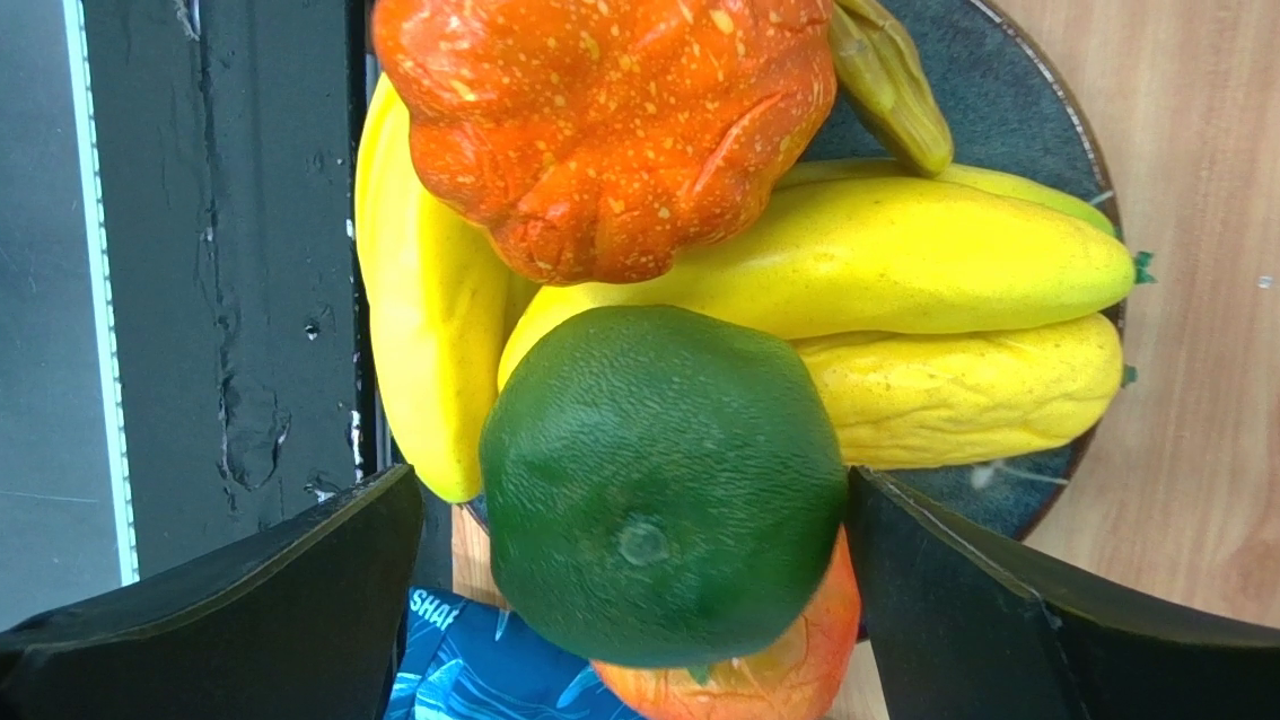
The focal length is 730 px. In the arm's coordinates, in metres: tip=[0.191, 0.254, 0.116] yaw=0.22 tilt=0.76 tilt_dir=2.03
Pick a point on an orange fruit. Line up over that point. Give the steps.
Orange fruit: at (764, 695)
Going straight down, the gripper lands at: (629, 487)
Offset right in the picture ≈ 0.028 m
Offset up in the picture ≈ -0.055 m
Picture right, in the arm's axes = (cos(yaw), sin(yaw)) = (cos(0.22), sin(0.22)) = (0.976, 0.218)
Picture up, in the arm's axes = (-sin(yaw), cos(yaw)) = (-0.218, 0.976)
Move = offset right × picture right + offset up × picture up = 0.028 × (0.976, 0.218) + (-0.055) × (-0.218, 0.976) = (0.039, -0.048) m
Goal = tip + move = (0.191, 0.254) + (0.039, -0.048) = (0.230, 0.206) m
Length of the move = √(0.039² + (-0.048)²) = 0.062 m
Lined up before moving (within 0.02 m)? 0.062 ≥ 0.02, so no
